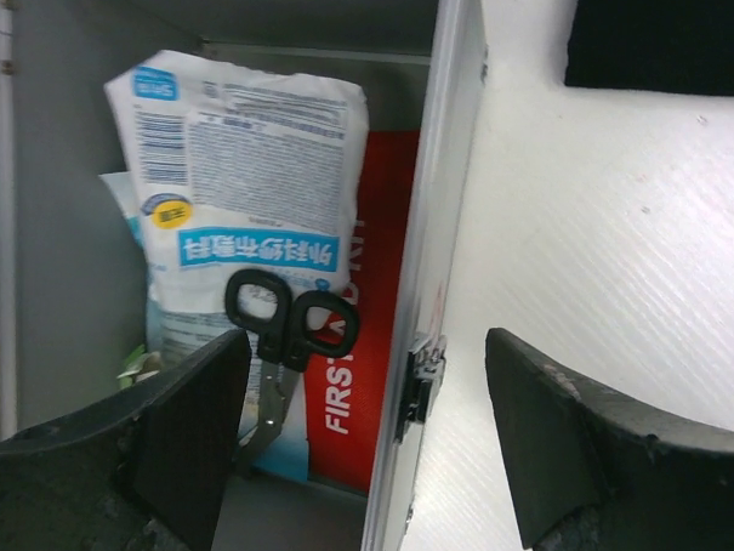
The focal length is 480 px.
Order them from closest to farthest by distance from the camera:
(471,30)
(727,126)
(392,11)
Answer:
(471,30) → (392,11) → (727,126)

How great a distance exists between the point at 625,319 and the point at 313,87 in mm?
176

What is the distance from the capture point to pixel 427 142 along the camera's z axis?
122 mm

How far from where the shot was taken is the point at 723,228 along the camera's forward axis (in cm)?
20.6

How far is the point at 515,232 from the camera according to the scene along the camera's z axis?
0.231 m

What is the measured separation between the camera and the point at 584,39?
20.2cm

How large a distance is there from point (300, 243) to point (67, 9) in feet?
0.406

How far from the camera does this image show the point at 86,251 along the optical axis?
0.681ft

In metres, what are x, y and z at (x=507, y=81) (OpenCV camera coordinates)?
(0.066, -0.091, 0.222)

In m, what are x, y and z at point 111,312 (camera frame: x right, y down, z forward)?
(-0.123, 0.018, 0.227)

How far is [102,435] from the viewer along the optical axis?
7.1 centimetres

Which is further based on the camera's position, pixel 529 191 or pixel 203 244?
pixel 529 191

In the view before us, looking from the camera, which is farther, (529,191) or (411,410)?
(529,191)

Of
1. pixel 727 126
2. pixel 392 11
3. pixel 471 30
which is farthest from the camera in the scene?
pixel 727 126

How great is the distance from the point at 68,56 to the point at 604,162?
23.0 cm

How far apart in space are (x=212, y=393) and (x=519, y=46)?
0.202 meters

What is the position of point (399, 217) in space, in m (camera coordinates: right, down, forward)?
(0.015, -0.026, 0.214)

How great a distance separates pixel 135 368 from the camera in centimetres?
22.2

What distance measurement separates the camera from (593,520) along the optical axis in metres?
0.075

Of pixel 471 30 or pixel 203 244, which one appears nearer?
pixel 471 30

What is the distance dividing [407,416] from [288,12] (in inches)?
6.23

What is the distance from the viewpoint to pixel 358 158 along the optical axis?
0.173 m

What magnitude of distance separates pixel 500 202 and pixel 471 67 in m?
0.084
